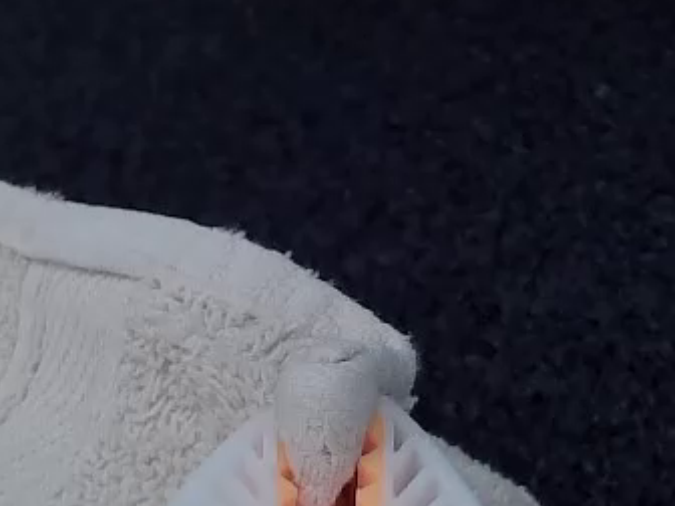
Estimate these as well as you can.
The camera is 6.8 inches above the tabletop.
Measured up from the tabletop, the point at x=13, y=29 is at 0.0 inches.
